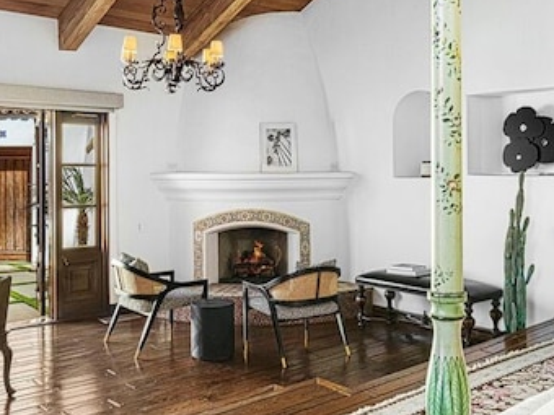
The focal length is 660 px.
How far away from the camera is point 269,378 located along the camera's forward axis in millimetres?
4769

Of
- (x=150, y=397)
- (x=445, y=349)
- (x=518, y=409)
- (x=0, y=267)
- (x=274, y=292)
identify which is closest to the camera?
(x=445, y=349)

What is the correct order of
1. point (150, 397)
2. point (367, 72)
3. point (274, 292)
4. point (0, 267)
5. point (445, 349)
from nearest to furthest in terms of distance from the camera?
point (445, 349) < point (150, 397) < point (274, 292) < point (367, 72) < point (0, 267)

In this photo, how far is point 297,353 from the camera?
5.42 m

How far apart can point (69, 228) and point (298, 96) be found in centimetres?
277

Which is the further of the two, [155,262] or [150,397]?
[155,262]

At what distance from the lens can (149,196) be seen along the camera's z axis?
288 inches

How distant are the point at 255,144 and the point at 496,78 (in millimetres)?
2660

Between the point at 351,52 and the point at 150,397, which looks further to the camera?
the point at 351,52

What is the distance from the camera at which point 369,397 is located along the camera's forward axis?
332 cm

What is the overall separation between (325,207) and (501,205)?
2.08m

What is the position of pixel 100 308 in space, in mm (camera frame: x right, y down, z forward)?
(-1866, 1075, 7123)

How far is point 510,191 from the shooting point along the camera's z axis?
550 cm

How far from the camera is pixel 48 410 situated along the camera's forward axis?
4.17 m

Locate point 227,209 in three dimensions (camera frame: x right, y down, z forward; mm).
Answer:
(-524, 20, 7113)

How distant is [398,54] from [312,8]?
4.56ft

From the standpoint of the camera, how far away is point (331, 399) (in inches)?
131

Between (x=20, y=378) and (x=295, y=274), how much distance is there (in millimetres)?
2157

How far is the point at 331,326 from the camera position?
6.46 metres

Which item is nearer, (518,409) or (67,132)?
(518,409)

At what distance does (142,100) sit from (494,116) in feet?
12.0

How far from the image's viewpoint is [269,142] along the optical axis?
7.17 metres

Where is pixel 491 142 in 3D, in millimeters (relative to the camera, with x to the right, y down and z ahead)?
(1983, -602, 6008)
